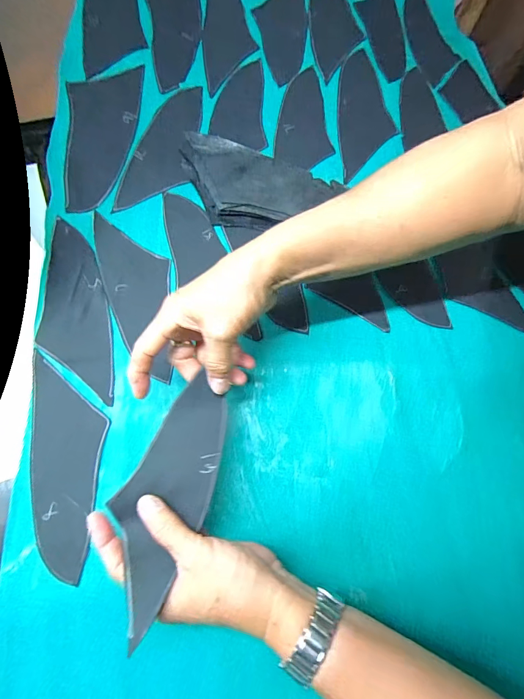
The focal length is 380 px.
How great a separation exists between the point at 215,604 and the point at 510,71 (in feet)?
5.152

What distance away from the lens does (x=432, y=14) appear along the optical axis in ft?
1.829

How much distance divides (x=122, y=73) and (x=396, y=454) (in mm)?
526

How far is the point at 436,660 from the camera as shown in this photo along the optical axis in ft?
0.801

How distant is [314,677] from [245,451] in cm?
17.0

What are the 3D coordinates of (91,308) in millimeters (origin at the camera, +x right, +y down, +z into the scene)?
(-177, -42, 397)

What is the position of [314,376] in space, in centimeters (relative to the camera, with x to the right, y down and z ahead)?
(5.2, 2.7, 38.0)

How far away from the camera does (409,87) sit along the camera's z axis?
497mm

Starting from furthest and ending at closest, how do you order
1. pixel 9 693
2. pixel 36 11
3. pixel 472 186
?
pixel 36 11 > pixel 9 693 > pixel 472 186

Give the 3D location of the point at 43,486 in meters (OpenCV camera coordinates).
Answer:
(-0.199, 0.124, 0.348)

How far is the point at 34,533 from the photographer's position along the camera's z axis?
33.4cm

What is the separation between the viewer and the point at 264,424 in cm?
36.7

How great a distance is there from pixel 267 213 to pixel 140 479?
295 millimetres

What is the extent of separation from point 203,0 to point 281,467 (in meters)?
0.607

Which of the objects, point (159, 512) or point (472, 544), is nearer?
point (159, 512)

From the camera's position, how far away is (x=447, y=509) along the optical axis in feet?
1.186

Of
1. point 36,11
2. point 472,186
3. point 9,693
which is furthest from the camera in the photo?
point 36,11

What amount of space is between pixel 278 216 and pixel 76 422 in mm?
295

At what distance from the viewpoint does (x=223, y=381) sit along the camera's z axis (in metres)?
0.311

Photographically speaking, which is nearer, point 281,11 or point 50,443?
point 50,443

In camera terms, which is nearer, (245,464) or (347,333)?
(245,464)

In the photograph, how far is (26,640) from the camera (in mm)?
317

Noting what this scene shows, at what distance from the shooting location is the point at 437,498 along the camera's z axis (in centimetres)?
36.3
